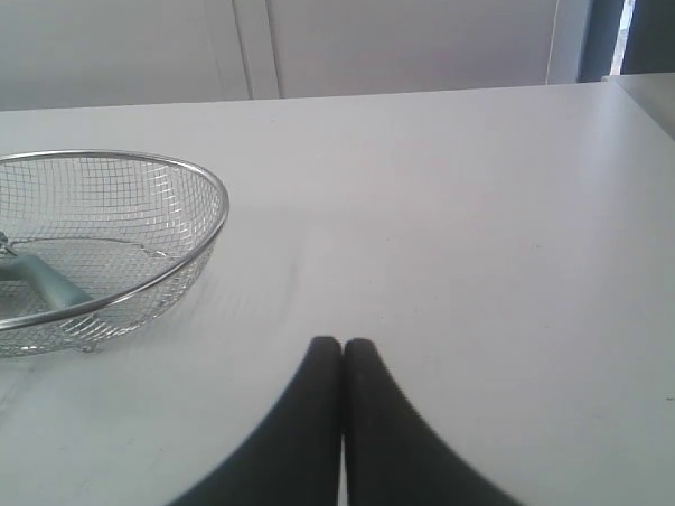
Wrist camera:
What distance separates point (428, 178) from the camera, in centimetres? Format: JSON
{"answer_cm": 51.9}

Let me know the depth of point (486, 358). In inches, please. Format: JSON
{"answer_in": 13.2}

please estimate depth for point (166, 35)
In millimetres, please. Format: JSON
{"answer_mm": 1112}

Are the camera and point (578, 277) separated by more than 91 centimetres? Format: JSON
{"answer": false}

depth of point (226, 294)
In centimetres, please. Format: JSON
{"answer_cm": 40.6}

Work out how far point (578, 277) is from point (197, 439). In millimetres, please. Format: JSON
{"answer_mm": 270}

